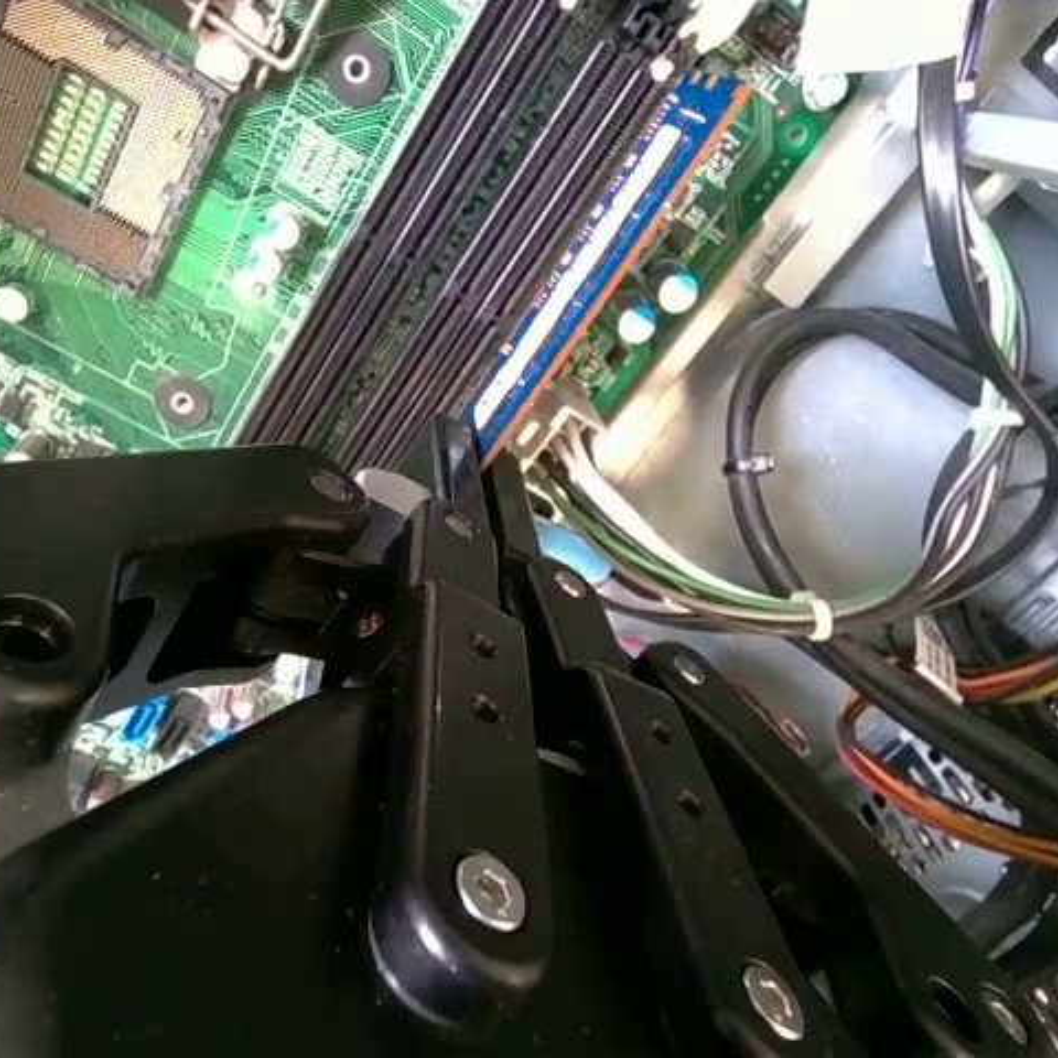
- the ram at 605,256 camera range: 0.16 m
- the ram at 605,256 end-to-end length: 0.08 m
